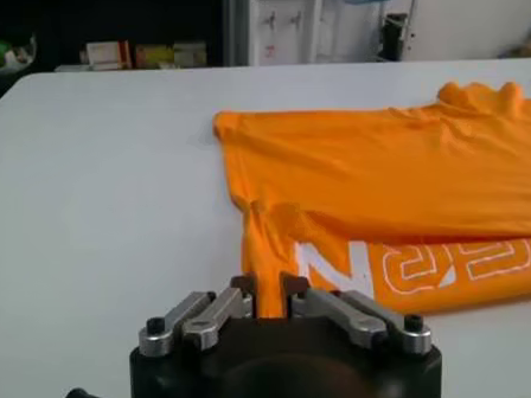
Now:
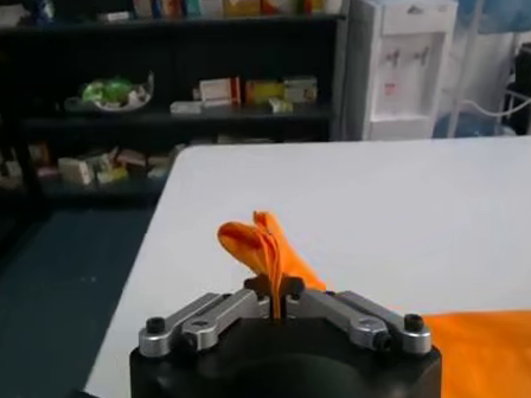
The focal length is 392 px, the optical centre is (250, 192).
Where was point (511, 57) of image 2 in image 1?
[379, 28]
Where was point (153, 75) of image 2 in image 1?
[35, 36]
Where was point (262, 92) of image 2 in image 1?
[152, 56]
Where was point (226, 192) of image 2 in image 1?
[60, 104]
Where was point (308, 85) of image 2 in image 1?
[197, 50]
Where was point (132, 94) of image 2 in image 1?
[9, 54]
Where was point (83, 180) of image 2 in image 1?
out of view
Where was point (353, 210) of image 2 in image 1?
[171, 112]
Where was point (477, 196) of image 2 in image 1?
[279, 100]
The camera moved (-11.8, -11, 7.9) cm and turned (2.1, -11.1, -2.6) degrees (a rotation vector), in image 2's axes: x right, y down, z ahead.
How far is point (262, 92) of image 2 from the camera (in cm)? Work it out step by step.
In image 1: (152, 56)
Lens distortion: small
Without the rotation = (152, 56) rotated by (-2.1, 11.1, 2.6) degrees = (236, 73)
Disparity in x = 236 - 262 = -26 px
Pixels from centre = 236 - 250 = -14 px
Depth = (focal length * move right - pixels from centre * move ahead) / disparity = (392 * (-11.8) - (-14) * 7.9) / (-26) = (-4625.6 - (-110.6)) / (-26) = -4515 / (-26) = 173.7 cm
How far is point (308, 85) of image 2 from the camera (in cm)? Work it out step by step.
In image 1: (197, 50)
Lens distortion: small
Without the rotation = (197, 50) rotated by (-2.1, 11.1, 2.6) degrees = (280, 66)
Disparity in x = 280 - 308 = -28 px
Pixels from centre = 280 - 250 = 30 px
Depth = (focal length * move right - pixels from centre * move ahead) / disparity = (392 * (-11.8) - 30 * 7.9) / (-28) = (-4625.6 - 237) / (-28) = -4862.6 / (-28) = 173.7 cm
